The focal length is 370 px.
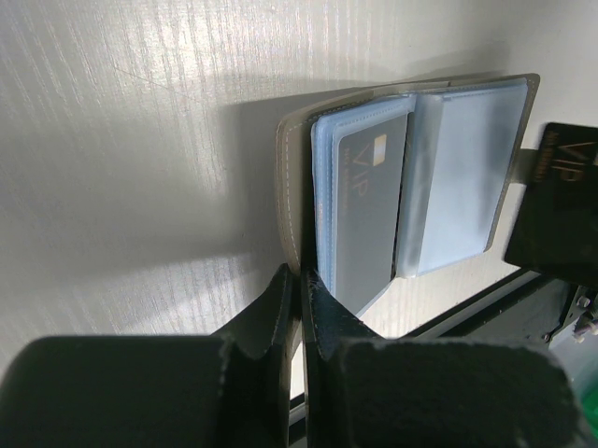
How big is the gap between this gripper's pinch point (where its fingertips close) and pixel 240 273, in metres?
0.03

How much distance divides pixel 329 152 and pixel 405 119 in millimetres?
50

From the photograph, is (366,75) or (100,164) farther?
(366,75)

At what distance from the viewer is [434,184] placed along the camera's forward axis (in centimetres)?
17.3

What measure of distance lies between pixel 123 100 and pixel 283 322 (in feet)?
0.27

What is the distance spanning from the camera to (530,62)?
201 millimetres

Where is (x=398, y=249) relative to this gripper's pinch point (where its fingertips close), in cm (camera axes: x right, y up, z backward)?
(5.3, 0.8, -4.3)

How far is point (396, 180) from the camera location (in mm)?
165

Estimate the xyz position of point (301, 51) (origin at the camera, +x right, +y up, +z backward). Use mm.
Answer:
(0, 65, -131)

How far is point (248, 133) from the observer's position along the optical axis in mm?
134

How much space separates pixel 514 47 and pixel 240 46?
15.4cm

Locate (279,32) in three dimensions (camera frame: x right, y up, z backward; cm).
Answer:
(-0.7, 6.9, -12.4)

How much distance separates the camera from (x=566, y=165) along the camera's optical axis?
0.18 metres

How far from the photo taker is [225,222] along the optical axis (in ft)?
0.48

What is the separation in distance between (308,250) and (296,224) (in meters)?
0.01

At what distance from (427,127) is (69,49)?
0.13m

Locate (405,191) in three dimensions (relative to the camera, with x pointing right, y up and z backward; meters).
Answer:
(0.050, 0.019, -0.174)

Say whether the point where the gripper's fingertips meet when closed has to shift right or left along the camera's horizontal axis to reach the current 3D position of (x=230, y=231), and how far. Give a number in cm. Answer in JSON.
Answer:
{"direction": "left", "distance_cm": 2.7}

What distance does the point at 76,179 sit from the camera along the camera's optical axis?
112mm

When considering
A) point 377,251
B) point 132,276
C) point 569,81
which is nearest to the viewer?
point 132,276

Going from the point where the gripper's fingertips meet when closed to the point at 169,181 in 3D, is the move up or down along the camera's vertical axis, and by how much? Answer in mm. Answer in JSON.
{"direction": "up", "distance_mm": 35}

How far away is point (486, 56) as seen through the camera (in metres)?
0.18

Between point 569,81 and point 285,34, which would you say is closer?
point 285,34

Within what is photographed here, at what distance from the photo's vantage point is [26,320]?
4.85 inches

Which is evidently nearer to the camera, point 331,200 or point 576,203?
point 331,200

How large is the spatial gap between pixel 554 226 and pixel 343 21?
5.97 inches

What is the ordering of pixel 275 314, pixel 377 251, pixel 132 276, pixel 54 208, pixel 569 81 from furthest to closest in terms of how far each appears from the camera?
pixel 569 81 > pixel 377 251 > pixel 132 276 > pixel 54 208 > pixel 275 314
